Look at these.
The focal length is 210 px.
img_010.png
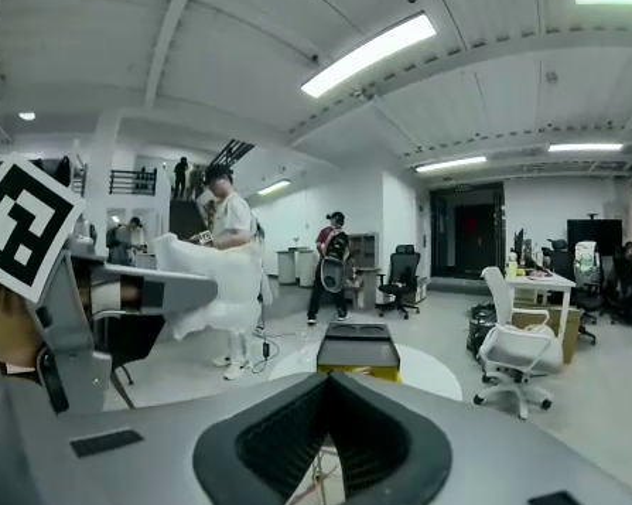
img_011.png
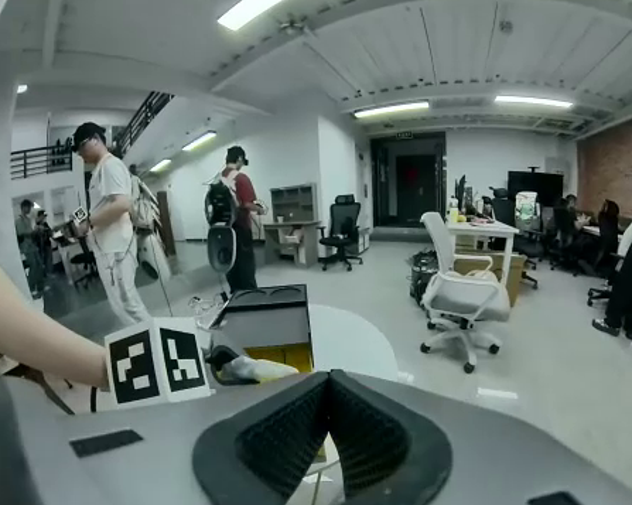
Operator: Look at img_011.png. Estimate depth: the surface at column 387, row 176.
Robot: 4.7 m.
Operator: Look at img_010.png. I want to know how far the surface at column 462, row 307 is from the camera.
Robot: 3.0 m.
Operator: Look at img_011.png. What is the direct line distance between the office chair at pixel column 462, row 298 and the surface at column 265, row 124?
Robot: 3.8 m.
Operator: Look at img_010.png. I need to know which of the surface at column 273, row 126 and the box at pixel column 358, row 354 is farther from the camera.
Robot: The surface at column 273, row 126.
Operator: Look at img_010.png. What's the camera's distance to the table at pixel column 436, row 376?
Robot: 0.5 m.
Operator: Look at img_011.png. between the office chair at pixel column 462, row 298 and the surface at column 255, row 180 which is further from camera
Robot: The surface at column 255, row 180.
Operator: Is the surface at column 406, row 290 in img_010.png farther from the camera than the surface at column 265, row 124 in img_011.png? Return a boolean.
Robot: False
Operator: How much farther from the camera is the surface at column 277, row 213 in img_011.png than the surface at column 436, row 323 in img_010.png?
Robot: 1.1 m.
